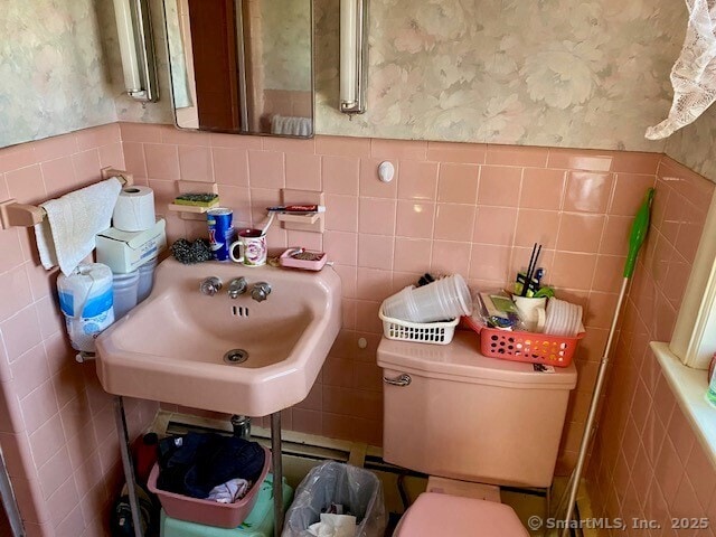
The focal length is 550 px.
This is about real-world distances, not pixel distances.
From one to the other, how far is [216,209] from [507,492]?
1.22m

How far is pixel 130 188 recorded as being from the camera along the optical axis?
5.16 ft

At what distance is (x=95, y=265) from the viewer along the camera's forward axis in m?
1.43

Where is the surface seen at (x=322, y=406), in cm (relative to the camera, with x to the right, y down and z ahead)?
(-12, 46, 183)

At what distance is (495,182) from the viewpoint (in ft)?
4.65

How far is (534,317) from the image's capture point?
4.70 feet

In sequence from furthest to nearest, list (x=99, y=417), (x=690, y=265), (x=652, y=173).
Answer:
(x=99, y=417), (x=652, y=173), (x=690, y=265)

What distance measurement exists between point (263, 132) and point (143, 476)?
42.9 inches

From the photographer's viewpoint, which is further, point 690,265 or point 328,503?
point 328,503

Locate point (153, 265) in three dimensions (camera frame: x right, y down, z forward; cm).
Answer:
(-61, -1, 164)

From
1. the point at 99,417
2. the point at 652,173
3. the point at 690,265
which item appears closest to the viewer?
the point at 690,265

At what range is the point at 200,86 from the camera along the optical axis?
1.50m

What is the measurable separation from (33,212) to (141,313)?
0.37 m

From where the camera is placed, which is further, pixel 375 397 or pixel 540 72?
pixel 375 397

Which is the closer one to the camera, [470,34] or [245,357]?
[470,34]

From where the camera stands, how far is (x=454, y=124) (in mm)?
1383

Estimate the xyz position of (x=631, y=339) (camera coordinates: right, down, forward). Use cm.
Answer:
(70, 18, 142)

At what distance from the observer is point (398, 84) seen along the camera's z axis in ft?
4.50

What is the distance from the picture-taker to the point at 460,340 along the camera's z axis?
1.51 m

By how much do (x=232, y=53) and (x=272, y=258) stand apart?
566 millimetres

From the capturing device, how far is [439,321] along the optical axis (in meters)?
1.47

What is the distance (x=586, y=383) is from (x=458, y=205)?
64 cm

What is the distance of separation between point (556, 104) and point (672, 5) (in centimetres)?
30
